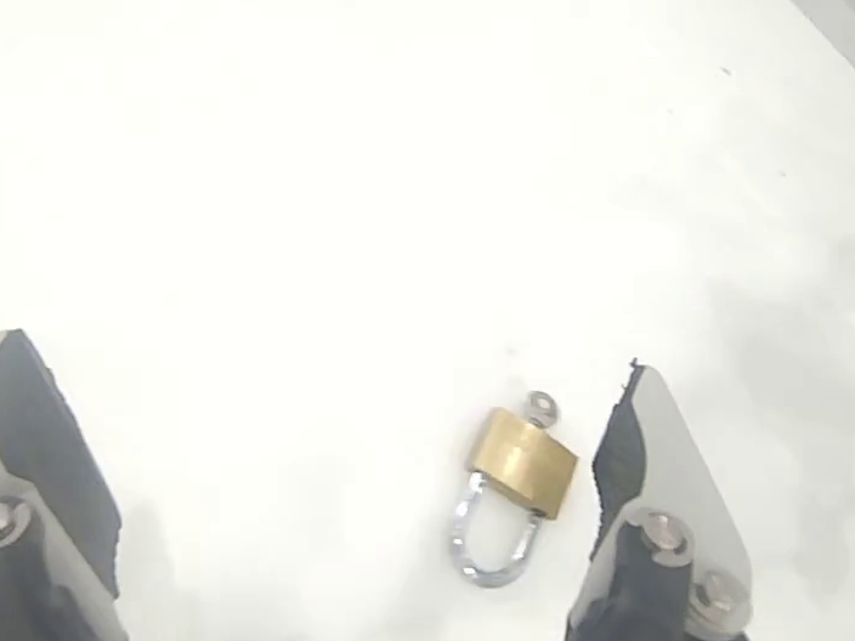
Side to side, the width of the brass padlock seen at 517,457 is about 4.2 cm.
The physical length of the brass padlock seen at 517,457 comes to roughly 9.8 cm.
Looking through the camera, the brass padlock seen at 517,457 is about 26.0 cm away.
